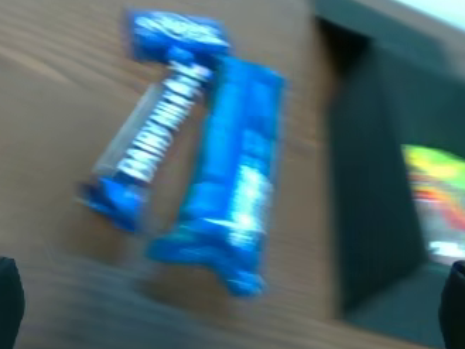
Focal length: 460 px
From the jaws, how far left or right is the blue packet at (216,236) in m? Positive means right. Answer: -0.005
How much more must the gripper move forward for its fingers to be level with the blue packet at (216,236) in m? Answer: 0.106
